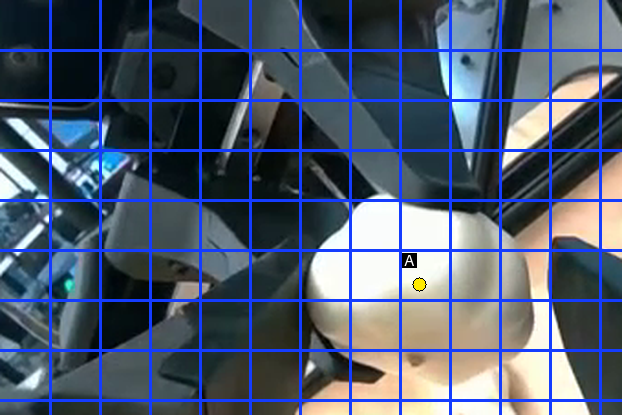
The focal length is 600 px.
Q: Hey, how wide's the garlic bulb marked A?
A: 36 millimetres
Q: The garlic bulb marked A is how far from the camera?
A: 86 millimetres
